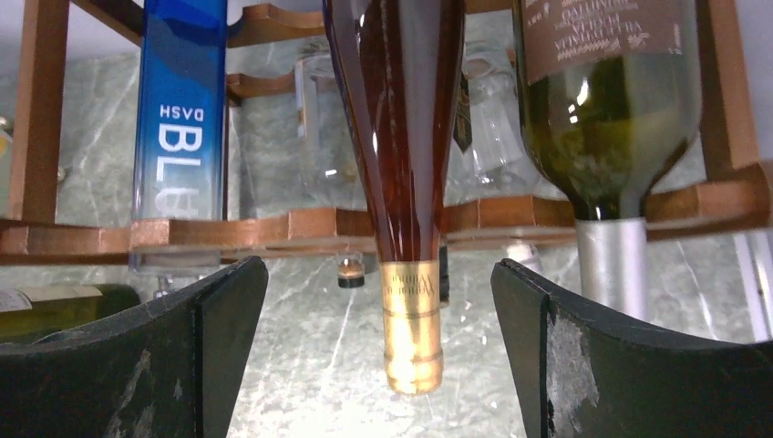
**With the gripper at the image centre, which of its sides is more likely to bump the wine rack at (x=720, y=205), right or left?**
right

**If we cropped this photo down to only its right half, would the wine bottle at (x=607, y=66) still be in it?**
yes

